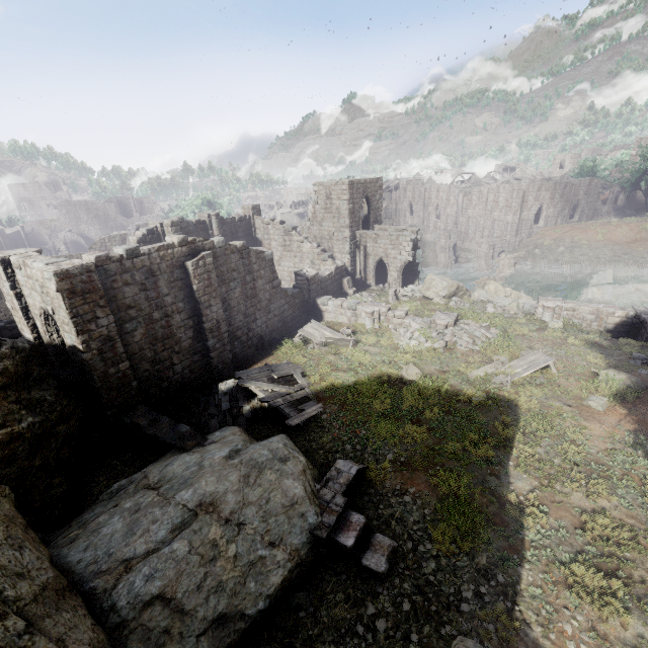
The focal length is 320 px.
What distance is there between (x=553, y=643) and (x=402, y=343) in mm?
13598

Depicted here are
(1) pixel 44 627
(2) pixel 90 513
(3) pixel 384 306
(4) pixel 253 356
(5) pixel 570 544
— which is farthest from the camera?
(3) pixel 384 306

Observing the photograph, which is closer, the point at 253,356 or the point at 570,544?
the point at 570,544

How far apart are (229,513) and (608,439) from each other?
1219cm

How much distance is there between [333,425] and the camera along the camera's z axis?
42.9 ft

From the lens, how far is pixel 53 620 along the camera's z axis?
553cm

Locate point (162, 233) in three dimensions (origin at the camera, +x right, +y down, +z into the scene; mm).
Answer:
(-11511, -6459, 23094)

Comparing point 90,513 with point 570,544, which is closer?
point 570,544

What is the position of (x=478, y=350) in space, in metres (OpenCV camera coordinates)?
(8.24, 1.43, 17.28)

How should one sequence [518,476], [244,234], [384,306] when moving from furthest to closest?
[244,234]
[384,306]
[518,476]

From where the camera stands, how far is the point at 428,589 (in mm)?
7434

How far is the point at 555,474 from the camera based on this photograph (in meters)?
9.71

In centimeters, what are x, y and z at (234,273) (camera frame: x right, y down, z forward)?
(-483, -270, 1747)

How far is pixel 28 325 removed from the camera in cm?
1385

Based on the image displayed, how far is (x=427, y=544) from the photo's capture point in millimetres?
8352

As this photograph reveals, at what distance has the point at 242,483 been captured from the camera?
28.7 ft

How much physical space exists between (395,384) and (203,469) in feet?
30.1

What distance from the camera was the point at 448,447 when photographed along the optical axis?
436 inches

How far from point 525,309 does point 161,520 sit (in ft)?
74.2

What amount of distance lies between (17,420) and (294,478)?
26.5ft

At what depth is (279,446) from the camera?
9.80 m

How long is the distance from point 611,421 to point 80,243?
86.6m

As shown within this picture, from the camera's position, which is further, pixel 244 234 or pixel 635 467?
pixel 244 234
